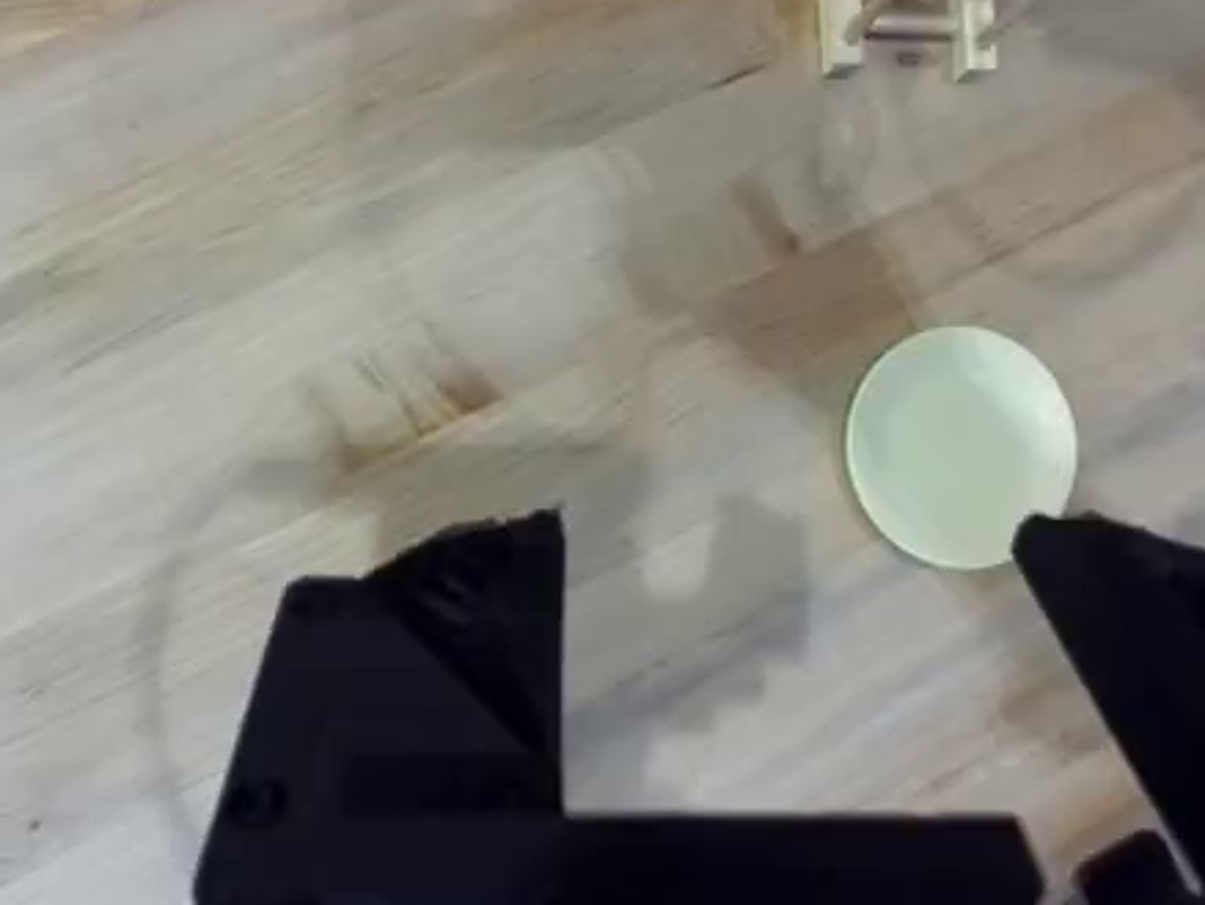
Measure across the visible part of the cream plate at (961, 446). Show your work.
True size ≈ 11.5 cm
Edge pixels: (876, 529), (1041, 364)
Size in pixels = √((1041 - 876)² + (529 - 364)²) = 233 px
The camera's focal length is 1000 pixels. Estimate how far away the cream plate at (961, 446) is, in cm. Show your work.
Distance = focal length · true size / size in pixels = 1000 · 11.5 / 233 = 49.4 cm
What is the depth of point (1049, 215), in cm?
49.7
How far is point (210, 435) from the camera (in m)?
0.436
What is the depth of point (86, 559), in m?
0.426
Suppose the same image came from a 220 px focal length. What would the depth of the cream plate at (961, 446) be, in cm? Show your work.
Distance = focal length · true size / size in pixels = 220 · 11.5 / 233 = 10.9 cm
